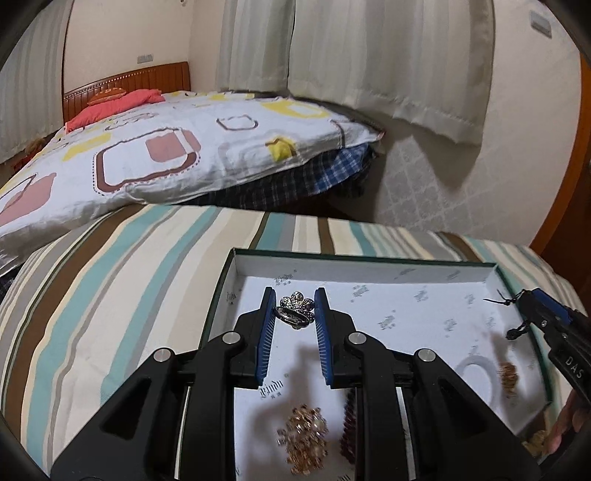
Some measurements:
When you look at this picture and think about how far things are from the camera, which would you say is nearer, point (310, 82) or point (263, 112)?
Point (263, 112)
What's the 3D distance the striped bed @ (110, 281) to the shallow white-lined box @ (369, 266)? [centimetres] Round it. Write numbers in words.
Twenty-eight centimetres
Camera distance of the striped bed @ (110, 281)? [centimetres] Round it. Write numbers in words.
Nineteen centimetres
Give the depth of point (427, 78) relative to the camera. [centimetres] Round it. Write numbers in words.
Fifty centimetres
depth of point (231, 77)
[centimetres] Round it. Write numbers in words.
One hundred nine centimetres
I want to know how far the shallow white-lined box @ (369, 266) is from the camera. [centimetres] Round it. Write numbers in words.
Twenty-one centimetres
